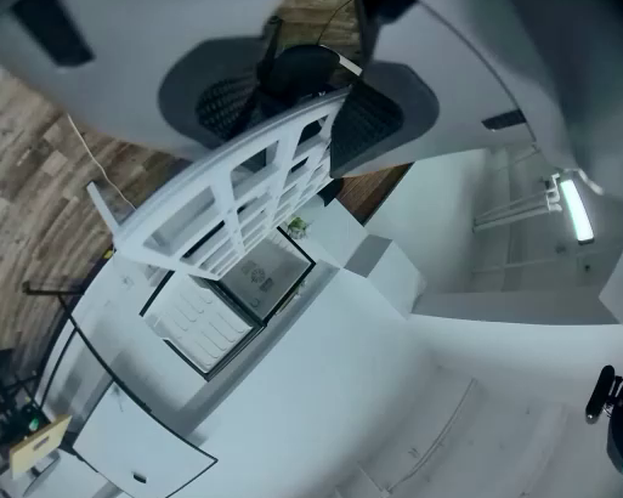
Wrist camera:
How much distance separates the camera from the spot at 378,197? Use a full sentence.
Seen from the camera, the spot at 378,197 lies at a depth of 1.83m.
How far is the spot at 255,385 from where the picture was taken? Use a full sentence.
Seen from the camera, the spot at 255,385 lies at a depth of 1.02m.
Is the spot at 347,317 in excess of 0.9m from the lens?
yes
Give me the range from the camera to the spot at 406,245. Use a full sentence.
The spot at 406,245 appears at a camera distance of 1.69m.
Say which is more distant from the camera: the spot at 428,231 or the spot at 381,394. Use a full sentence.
For the spot at 428,231 versus the spot at 381,394, the deeper object is the spot at 428,231.
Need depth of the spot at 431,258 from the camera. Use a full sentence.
Looking through the camera, the spot at 431,258 is about 1.79m away.
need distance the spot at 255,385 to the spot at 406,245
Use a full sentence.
The segment joining the spot at 255,385 and the spot at 406,245 has a length of 1.74m.
